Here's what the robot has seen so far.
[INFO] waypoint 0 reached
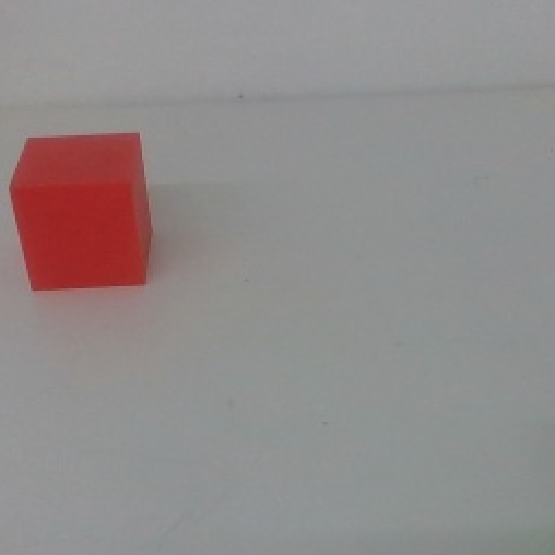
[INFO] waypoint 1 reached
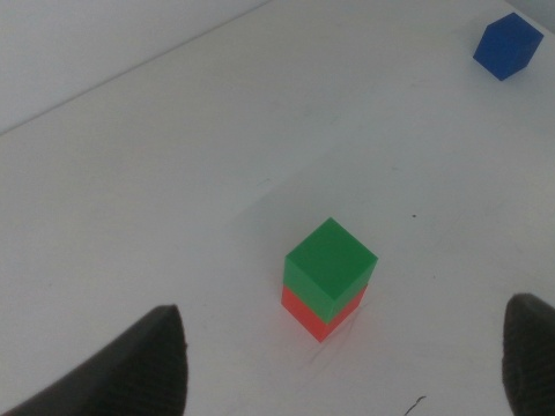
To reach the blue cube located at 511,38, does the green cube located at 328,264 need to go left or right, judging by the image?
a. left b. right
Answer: b.
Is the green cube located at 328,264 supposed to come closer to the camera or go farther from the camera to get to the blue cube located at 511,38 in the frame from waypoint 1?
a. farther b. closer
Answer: a.
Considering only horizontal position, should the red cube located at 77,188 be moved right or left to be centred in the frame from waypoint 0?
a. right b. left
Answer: a.
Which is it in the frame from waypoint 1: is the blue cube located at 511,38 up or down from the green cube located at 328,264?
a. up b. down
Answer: a.
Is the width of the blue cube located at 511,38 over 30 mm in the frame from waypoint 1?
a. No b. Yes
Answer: b.
